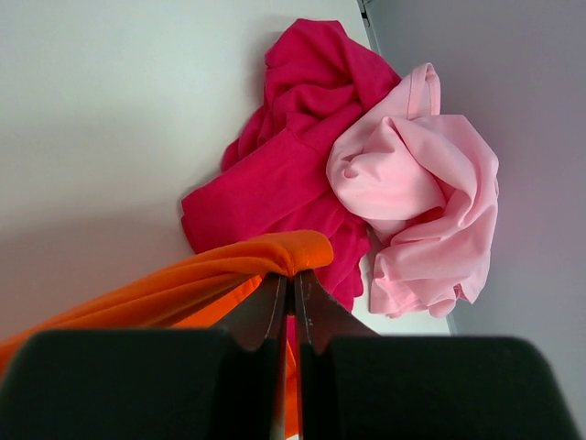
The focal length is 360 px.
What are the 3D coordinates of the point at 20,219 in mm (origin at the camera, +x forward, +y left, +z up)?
(259, 201, 4)

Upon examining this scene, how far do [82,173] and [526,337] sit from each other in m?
0.54

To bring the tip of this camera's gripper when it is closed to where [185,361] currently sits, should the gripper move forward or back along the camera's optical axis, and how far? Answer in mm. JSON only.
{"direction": "back", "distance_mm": 117}

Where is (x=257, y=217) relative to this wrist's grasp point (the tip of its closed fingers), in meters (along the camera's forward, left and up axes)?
(0.166, 0.031, 0.024)

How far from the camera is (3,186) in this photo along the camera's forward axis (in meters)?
0.26

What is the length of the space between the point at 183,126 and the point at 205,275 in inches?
8.45

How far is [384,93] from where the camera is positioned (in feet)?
1.14

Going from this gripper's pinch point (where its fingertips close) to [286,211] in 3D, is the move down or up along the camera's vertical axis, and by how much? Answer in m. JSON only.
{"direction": "up", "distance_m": 0.030}

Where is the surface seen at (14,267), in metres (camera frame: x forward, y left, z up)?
(0.256, 0.203, -0.031)

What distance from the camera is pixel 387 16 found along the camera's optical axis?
0.47 meters

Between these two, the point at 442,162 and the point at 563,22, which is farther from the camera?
the point at 563,22

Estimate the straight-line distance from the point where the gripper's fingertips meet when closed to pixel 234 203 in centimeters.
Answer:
17.5

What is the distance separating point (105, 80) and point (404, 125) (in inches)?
9.91

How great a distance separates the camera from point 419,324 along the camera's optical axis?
1.504 ft

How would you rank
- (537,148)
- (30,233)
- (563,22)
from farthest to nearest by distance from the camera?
(537,148) → (563,22) → (30,233)

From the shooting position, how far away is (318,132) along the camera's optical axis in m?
0.32

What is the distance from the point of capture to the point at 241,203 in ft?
1.03

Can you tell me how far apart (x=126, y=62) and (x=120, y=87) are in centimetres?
2.3

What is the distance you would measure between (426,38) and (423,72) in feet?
0.39

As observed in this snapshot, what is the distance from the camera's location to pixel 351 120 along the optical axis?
339 mm

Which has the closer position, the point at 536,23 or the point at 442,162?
the point at 442,162

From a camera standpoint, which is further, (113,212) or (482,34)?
(482,34)

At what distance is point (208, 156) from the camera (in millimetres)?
332

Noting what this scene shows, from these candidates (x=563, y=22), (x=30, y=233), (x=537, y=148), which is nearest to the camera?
(x=30, y=233)

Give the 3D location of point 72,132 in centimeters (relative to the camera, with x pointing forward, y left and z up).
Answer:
(27.9, 17.4, 7.3)

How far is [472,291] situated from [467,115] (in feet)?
0.70

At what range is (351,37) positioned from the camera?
1.393 ft
